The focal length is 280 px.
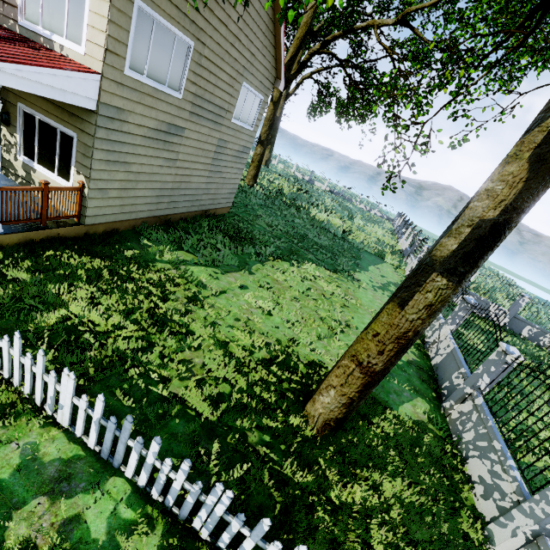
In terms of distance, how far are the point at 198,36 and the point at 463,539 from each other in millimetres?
12309

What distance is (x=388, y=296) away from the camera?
44.2 feet

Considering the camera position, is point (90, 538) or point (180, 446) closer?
point (90, 538)

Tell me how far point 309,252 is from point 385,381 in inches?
323

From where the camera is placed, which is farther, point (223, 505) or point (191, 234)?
point (191, 234)

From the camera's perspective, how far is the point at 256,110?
12008 mm

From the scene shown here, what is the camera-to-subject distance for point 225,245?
10.7 m

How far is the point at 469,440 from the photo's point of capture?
6.27m

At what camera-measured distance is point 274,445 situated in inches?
177

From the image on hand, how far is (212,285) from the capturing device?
7957mm

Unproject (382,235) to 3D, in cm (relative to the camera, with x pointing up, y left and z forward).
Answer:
(421, -1136, 2895)

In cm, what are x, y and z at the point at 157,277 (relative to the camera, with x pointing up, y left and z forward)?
(-6, 308, 721)

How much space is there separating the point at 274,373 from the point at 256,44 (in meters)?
10.9

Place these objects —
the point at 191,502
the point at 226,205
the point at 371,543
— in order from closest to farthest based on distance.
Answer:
the point at 191,502
the point at 371,543
the point at 226,205

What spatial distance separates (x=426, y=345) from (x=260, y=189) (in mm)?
17319

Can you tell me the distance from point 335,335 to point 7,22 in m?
11.1

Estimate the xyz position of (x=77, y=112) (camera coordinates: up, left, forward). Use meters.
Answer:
(3.72, 4.50, 6.28)

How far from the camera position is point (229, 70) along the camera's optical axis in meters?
9.12

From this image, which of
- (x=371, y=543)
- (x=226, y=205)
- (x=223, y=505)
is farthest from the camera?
(x=226, y=205)

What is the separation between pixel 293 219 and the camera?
19234mm

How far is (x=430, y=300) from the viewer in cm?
388

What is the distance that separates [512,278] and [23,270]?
7109 centimetres
